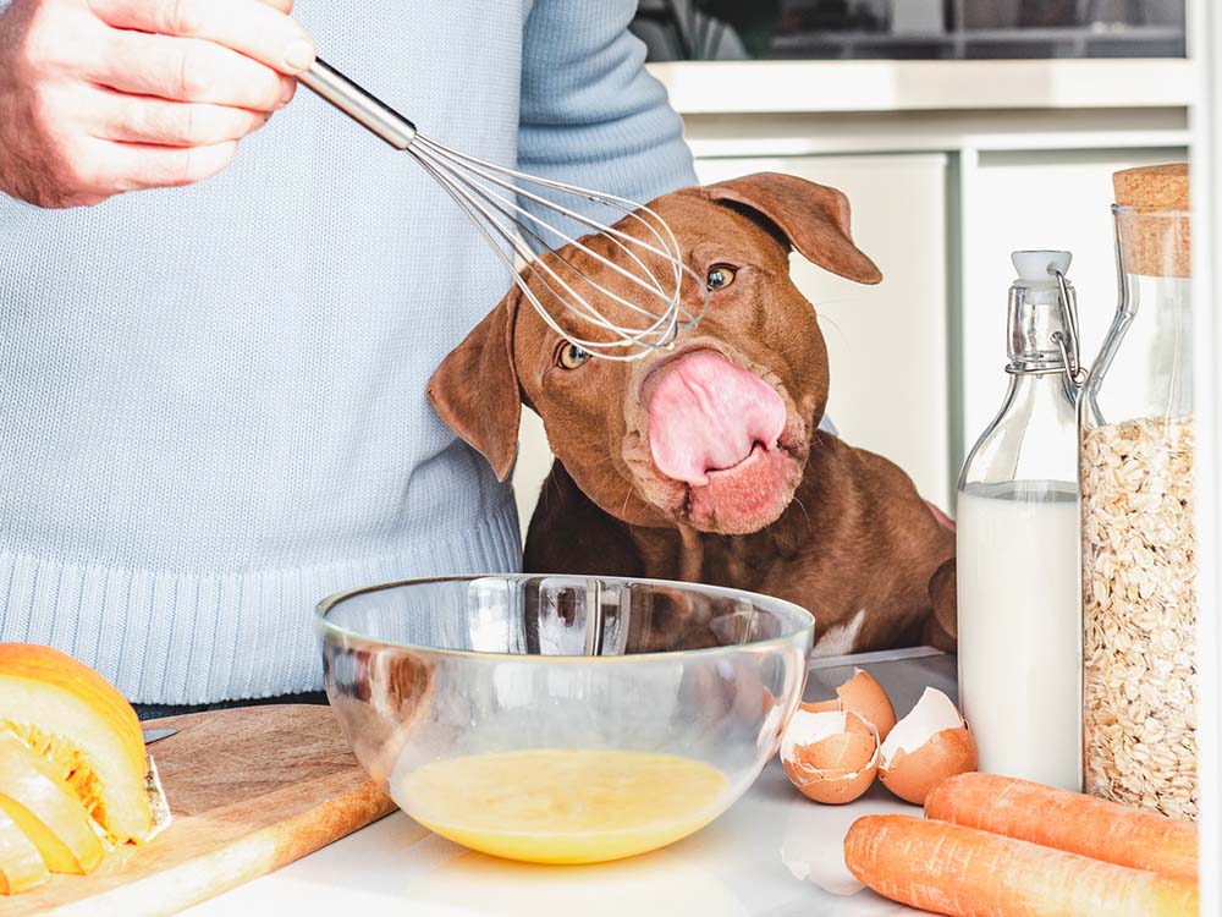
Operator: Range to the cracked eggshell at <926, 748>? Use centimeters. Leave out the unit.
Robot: 94.2
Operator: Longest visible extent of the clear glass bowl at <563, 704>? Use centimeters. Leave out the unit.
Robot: 17.8
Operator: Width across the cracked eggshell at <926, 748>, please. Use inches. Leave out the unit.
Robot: 1.7
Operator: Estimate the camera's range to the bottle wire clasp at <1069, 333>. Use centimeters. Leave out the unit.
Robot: 95.4
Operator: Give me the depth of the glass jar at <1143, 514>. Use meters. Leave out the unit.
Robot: 0.871
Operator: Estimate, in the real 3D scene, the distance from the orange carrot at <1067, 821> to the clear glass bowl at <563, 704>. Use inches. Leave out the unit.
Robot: 7.7
